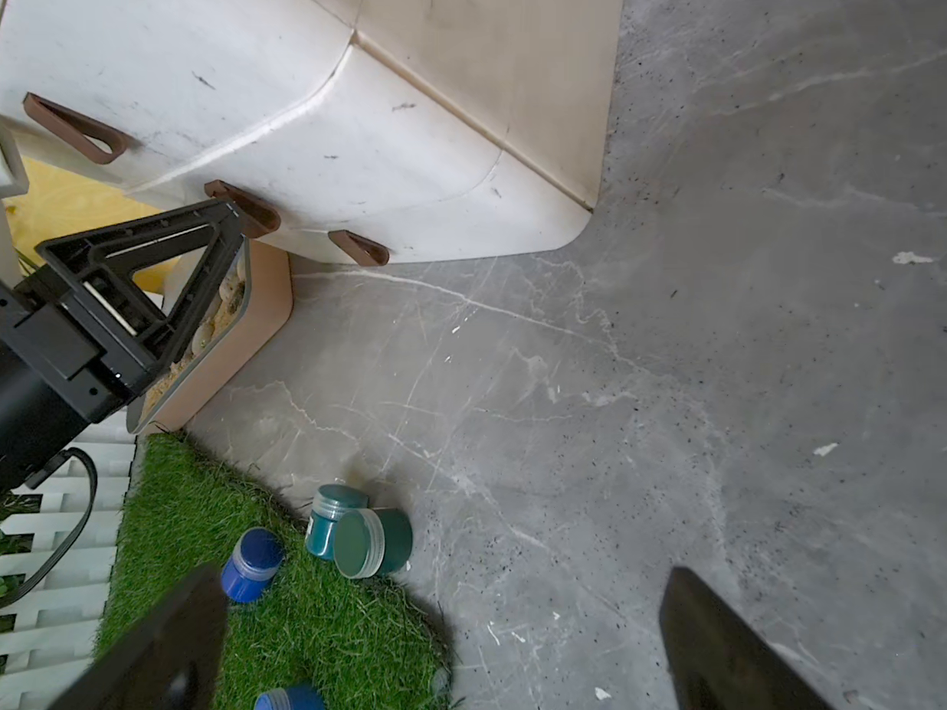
Is the gripper going to be short of the white drawer chest at (x=238, y=37) even after moving 7 centimeters in the direction it points?
yes
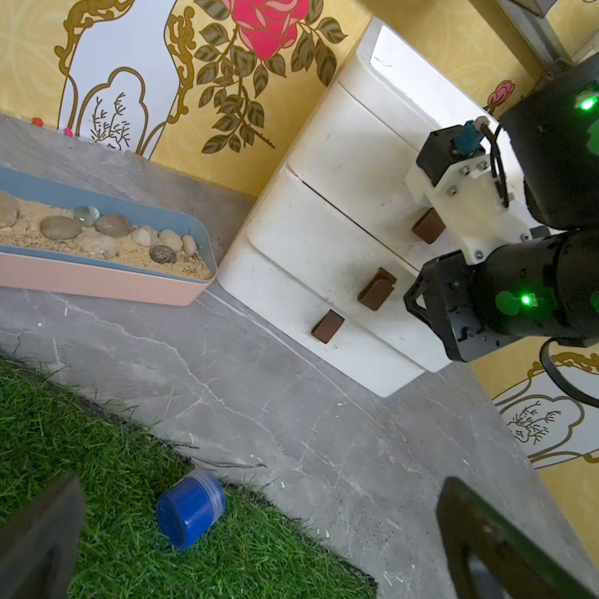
Is the gripper going to be short of the blue paint can at (x=190, y=508) even after moving 3.6 centimeters in the direction it points?
yes
